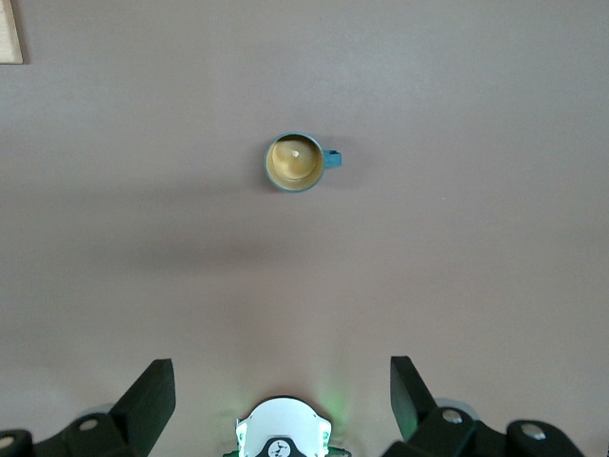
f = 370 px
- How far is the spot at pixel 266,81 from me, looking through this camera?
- about 554 millimetres
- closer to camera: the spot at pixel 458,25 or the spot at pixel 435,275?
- the spot at pixel 458,25
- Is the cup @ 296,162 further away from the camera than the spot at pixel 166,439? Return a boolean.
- false
